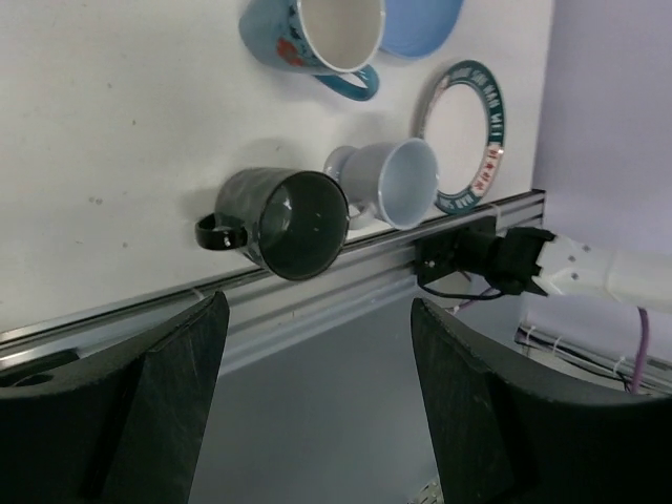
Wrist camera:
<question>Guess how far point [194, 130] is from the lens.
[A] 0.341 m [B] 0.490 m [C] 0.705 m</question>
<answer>[A] 0.341 m</answer>
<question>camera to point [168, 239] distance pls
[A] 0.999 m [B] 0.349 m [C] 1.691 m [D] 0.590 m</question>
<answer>[B] 0.349 m</answer>
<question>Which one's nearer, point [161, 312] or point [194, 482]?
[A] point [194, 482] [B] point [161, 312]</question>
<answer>[B] point [161, 312]</answer>
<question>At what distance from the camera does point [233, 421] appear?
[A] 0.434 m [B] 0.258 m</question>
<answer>[A] 0.434 m</answer>
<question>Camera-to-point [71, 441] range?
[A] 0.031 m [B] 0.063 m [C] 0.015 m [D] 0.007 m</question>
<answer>[B] 0.063 m</answer>
